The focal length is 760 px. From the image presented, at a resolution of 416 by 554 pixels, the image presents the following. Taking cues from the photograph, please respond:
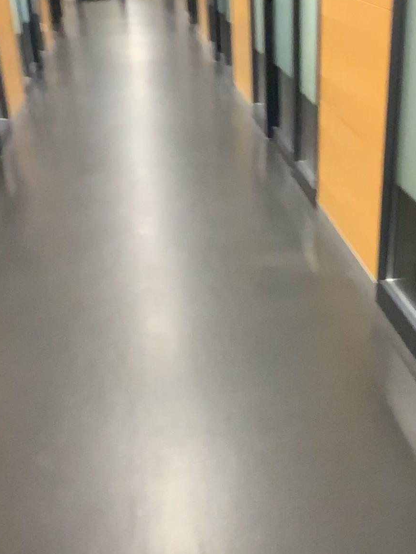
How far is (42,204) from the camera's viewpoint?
13.9ft

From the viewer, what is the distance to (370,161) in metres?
2.88

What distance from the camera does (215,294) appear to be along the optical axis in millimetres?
3164

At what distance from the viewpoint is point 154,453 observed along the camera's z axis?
223cm

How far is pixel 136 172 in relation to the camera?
465cm

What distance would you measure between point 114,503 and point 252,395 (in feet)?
2.09

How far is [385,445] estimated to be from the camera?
7.20 ft

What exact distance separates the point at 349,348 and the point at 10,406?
1178 mm

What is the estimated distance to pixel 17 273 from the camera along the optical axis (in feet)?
11.3

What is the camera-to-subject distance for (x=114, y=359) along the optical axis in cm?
274

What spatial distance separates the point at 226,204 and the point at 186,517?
93.2 inches

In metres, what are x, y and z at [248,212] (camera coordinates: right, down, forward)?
(0.21, -0.34, 4.00)

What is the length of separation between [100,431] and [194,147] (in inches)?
118

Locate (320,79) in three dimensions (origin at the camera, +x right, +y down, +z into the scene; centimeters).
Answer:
(46, -81, 316)

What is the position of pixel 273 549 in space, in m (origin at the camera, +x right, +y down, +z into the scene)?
(0.16, 0.67, 1.84)

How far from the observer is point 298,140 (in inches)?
165
